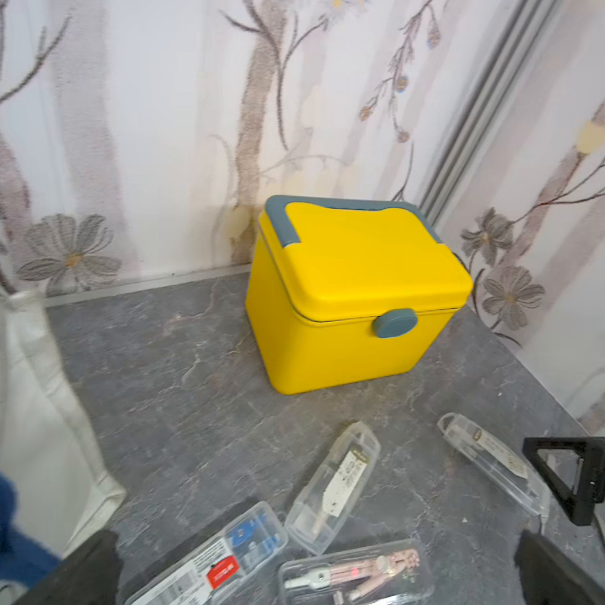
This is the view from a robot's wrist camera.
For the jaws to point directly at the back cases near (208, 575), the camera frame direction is down.
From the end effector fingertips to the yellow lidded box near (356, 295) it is 27 centimeters.
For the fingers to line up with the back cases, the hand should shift 8 centimeters left.
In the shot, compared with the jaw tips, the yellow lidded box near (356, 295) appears higher.
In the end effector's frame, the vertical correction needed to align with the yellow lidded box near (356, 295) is 5 centimeters down.
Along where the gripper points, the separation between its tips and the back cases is 12 centimeters.
